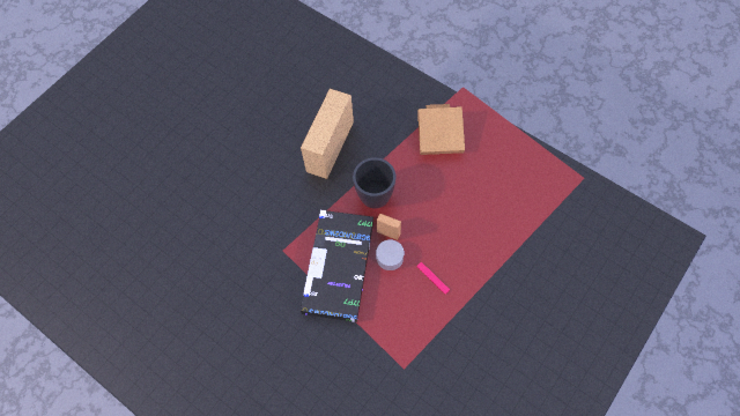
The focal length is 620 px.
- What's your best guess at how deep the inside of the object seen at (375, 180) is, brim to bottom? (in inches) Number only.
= 3
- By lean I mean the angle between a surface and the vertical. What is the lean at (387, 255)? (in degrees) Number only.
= 90
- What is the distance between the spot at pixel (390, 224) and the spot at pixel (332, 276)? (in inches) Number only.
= 5
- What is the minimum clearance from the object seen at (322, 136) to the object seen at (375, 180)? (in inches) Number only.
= 2
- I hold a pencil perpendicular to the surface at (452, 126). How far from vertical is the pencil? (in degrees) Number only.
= 16
